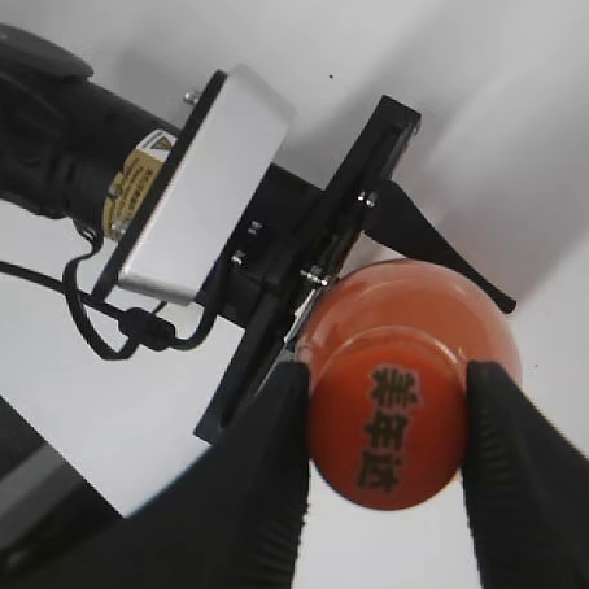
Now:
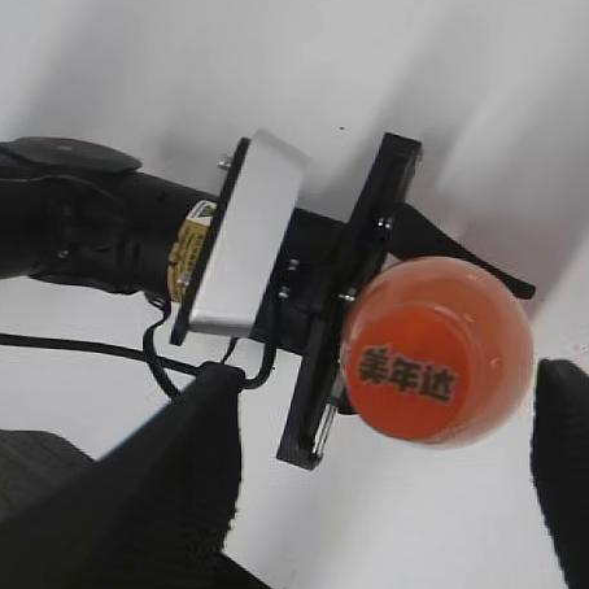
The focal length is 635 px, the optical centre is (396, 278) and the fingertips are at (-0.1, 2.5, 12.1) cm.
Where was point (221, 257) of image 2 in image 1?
[171, 206]
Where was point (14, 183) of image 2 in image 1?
out of view
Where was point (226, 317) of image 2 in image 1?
[164, 281]
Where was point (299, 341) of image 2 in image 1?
[244, 313]
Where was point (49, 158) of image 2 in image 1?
out of view
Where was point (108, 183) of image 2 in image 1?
[47, 89]
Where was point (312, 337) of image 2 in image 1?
[260, 312]
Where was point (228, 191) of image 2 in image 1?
[190, 133]
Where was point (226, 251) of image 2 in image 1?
[178, 199]
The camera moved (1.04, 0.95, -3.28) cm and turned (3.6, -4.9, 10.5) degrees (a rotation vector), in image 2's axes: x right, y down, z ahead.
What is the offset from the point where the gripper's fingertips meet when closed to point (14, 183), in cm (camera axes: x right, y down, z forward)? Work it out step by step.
Match in image 1: out of view, so can't triangulate
Estimated depth ≈ 26.9 cm
Right of the camera ≈ -16.0 cm
Down from the camera ≈ -4.0 cm
Offset = (right, down, depth) − fingertips = (-16.0, -4.0, 26.9) − (-0.1, 2.5, 12.1) = (-15.9, -6.5, 14.8) cm
Between the fingers? no
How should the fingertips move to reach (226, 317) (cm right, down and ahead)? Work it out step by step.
Match in image 1: (164, 281)
Lens distortion: small
Without the rotation = (164, 281) rotated by (-3.6, 4.9, -10.5) degrees = (231, 357)
Shift in y = 357 − 317 = 40 px
Pixels from centre = 357 − 278 = 79 px
Depth = (focal length × move down − pixels from centre × move ahead) ÷ shift = (635 × 0.95 − 79 × (-3.28)) ÷ 40 = (603.25 − (-259.12)) ÷ 40 = 862.37 ÷ 40 = 21.6 cm
Right of the camera = (x − centre x) × depth ÷ focal length = (226 − 396) × 21.6 ÷ 635 = -5.8 cm
Down from the camera = (y − centre y) × depth ÷ focal length = (317 − 278) × 21.6 ÷ 635 = 1.3 cm
Offset = (right, down, depth) − fingertips = (-5.8, 1.3, 21.6) − (-0.1, 2.5, 12.1) = (-5.7, -1.2, 9.5) cm
Between the fingers? no
